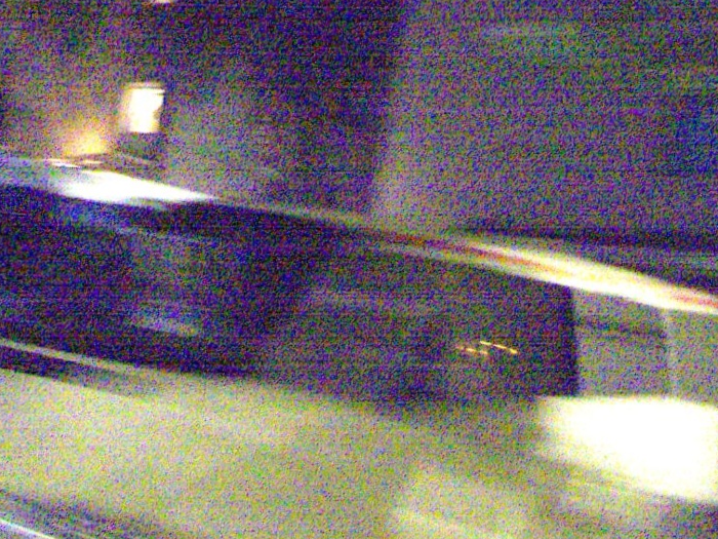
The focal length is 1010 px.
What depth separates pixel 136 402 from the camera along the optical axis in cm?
284

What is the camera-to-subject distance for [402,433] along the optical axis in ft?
11.1

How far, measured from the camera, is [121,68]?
2318 cm

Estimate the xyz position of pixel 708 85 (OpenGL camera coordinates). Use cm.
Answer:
(153, 77, -431)

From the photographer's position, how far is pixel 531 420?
4091 mm

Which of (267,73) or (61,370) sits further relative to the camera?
(267,73)

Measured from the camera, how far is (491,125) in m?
16.9

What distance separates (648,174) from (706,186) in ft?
3.13

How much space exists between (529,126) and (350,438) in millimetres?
13928

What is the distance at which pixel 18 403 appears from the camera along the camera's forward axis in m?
2.91

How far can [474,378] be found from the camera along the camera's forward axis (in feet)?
13.5

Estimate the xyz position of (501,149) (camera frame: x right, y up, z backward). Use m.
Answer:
(2.39, 1.92, -16.79)

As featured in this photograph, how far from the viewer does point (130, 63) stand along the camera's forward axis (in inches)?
905

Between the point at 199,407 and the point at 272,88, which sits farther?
the point at 272,88

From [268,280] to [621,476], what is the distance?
1.92 m

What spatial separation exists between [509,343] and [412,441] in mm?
758

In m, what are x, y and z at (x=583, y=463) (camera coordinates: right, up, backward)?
(1.01, -0.84, -4.45)

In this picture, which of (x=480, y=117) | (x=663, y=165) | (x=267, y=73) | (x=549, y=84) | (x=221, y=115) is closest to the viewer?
(x=549, y=84)

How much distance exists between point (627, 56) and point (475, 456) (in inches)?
59.8

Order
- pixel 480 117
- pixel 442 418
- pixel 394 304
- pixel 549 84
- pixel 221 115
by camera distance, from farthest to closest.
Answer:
pixel 221 115 > pixel 480 117 > pixel 549 84 > pixel 394 304 > pixel 442 418

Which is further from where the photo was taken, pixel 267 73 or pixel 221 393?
pixel 267 73

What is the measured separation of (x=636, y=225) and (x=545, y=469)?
11.6 m

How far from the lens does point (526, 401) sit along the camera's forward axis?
404cm
